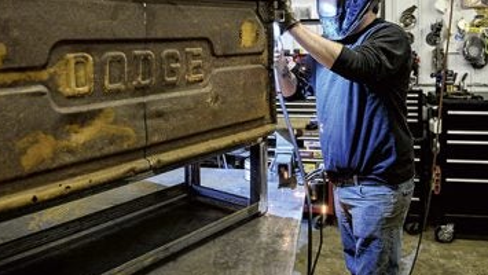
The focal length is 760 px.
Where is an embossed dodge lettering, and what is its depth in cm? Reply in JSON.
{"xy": [131, 70], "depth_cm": 206.0}
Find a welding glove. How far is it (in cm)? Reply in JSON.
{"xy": [285, 8], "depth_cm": 255.5}
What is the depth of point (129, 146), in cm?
207.3
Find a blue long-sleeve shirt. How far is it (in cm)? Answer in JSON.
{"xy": [367, 106], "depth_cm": 290.0}
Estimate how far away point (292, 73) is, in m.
3.33
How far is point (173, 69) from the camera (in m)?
2.18
